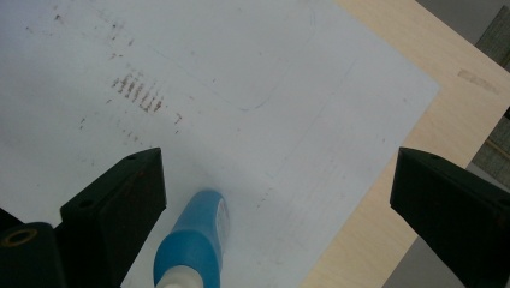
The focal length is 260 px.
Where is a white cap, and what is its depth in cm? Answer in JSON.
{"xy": [179, 275], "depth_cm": 17.7}
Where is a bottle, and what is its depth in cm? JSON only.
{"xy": [190, 250], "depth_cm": 19.7}
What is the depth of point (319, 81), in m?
0.370
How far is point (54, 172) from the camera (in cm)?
35.6
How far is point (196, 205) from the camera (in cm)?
29.5
